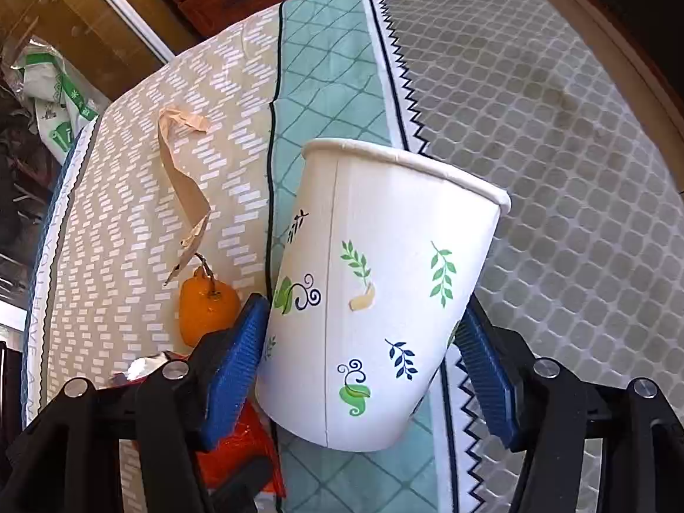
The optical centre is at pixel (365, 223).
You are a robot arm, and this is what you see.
### Express the location of the white paper cup relative to the camera as a 3D vector in millimetres, with the axes being x right, y up, z backward.
(6, -21, -86)

